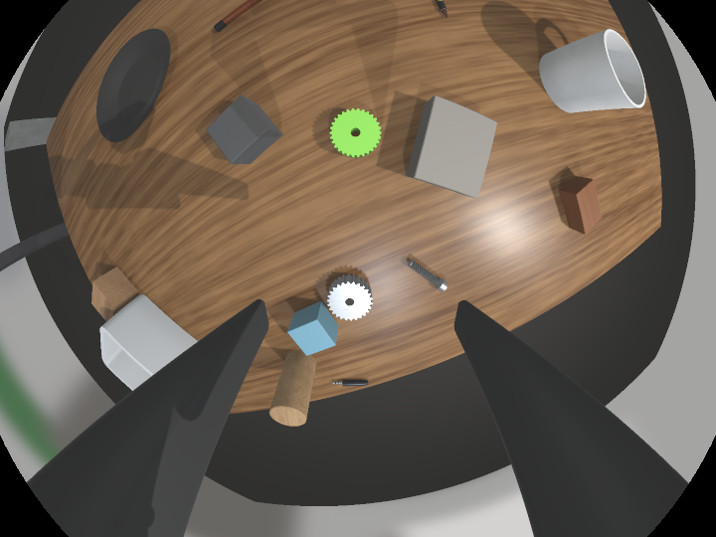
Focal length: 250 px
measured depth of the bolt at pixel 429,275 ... 24 cm
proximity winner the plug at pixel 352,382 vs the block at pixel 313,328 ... the block
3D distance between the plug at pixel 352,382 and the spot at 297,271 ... 17 cm
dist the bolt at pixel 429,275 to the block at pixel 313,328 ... 13 cm
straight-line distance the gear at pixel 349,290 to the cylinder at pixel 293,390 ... 12 cm
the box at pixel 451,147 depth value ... 17 cm
